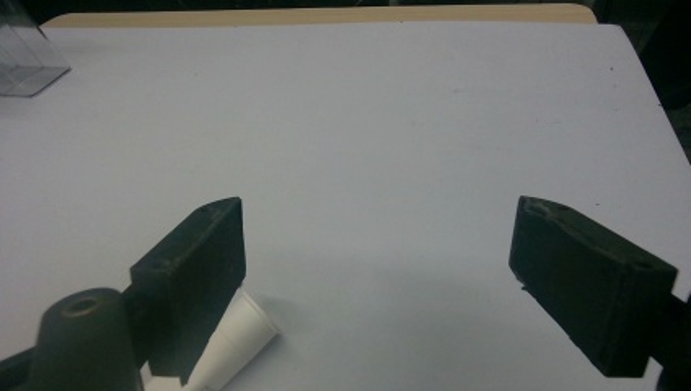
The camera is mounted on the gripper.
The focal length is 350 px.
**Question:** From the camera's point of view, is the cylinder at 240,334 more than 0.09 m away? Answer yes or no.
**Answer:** Yes

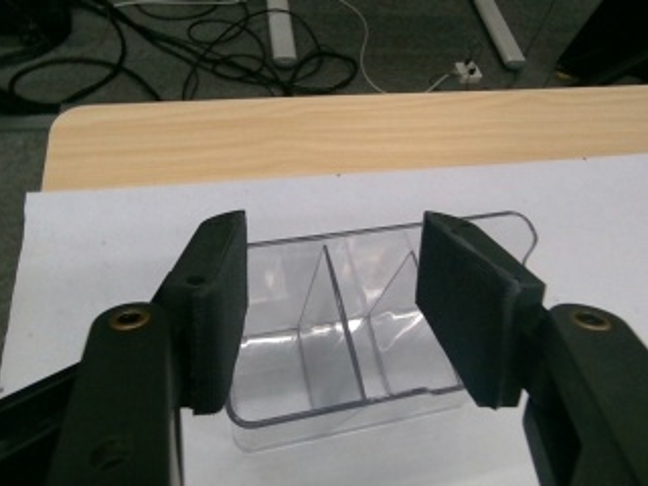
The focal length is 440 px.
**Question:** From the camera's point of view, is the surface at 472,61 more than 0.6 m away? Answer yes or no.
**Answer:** Yes

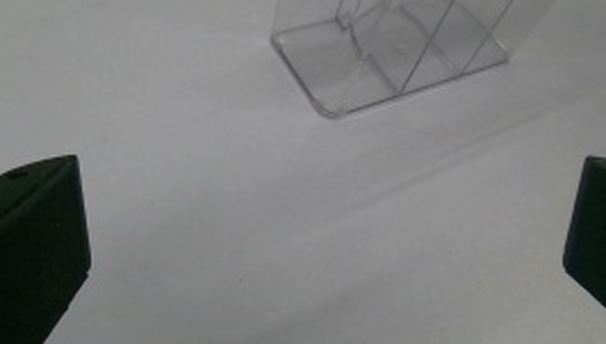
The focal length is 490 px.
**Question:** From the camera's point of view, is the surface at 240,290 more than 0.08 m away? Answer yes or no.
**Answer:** Yes

